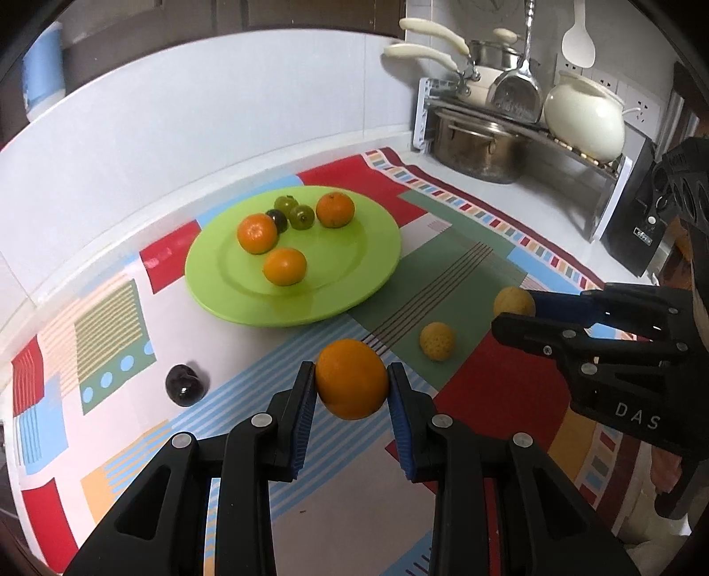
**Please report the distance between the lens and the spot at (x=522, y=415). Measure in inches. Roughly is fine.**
Depth: 6 in.

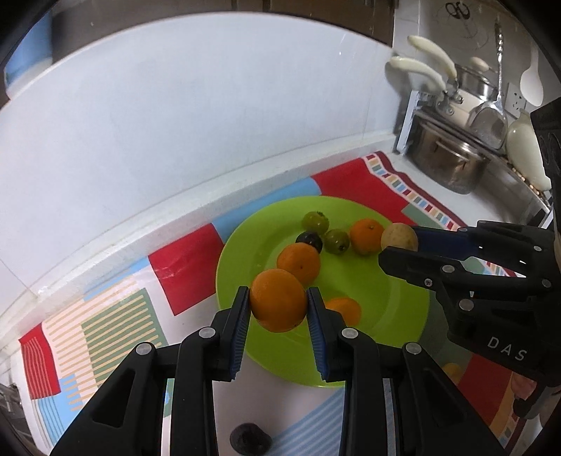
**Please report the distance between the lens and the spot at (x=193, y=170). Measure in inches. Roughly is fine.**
Depth: 8 in.

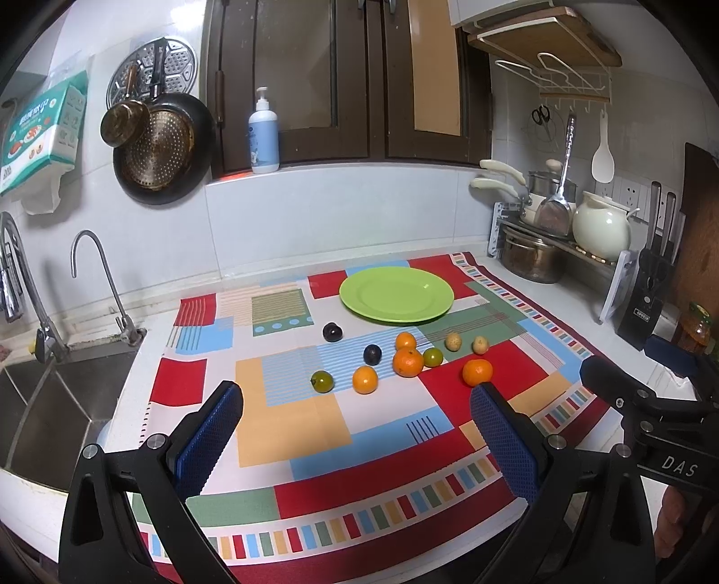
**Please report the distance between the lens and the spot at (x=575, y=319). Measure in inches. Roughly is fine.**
Depth: 18 in.

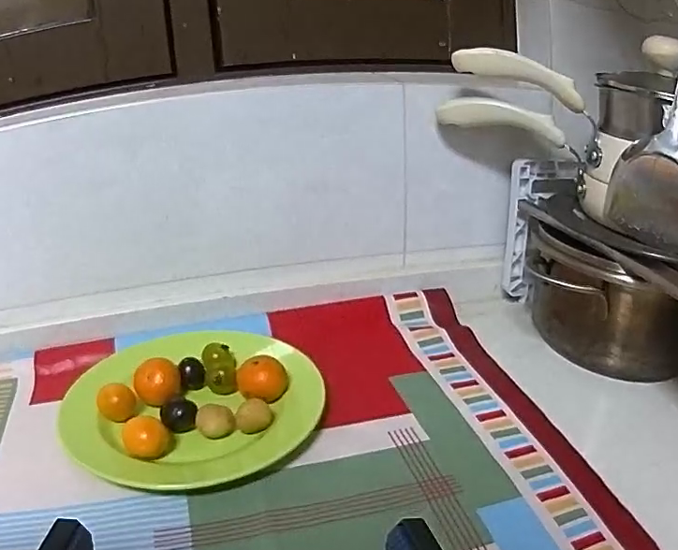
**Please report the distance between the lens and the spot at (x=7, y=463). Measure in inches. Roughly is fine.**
Depth: 15 in.

